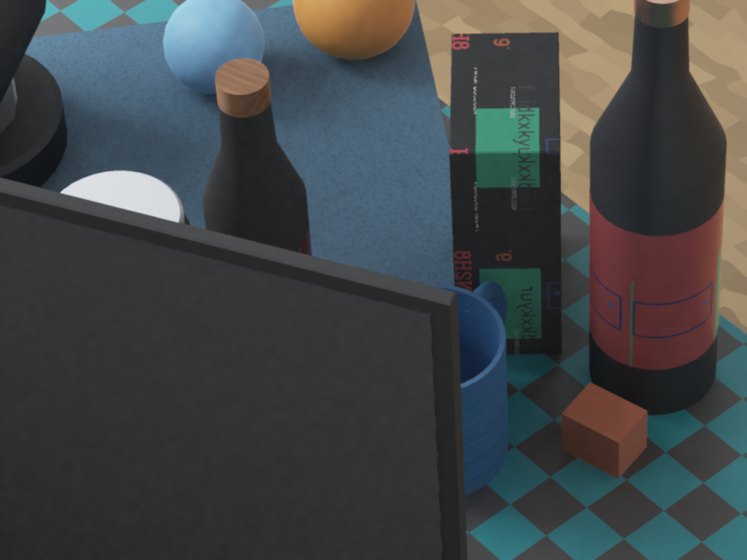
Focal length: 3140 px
I'm wondering how far the block near (604,430) is from the ball near (210,40). No need to be exact.
about 0.4 meters
The ball near (210,40) or the bottle near (656,224), which one's closer?
the bottle
nearer the camera? the box near (508,179) or the spot at (406,530)
the spot at (406,530)
What is the Euclidean distance between the box near (508,179) and the bottle near (656,224)? No need to be exact.
about 0.1 meters
Quick one: depth of the block near (604,430)? No need to be exact.
about 1.8 meters
Does the spot at (327,154) appear closer to the camera than the spot at (572,196) in this picture?
yes
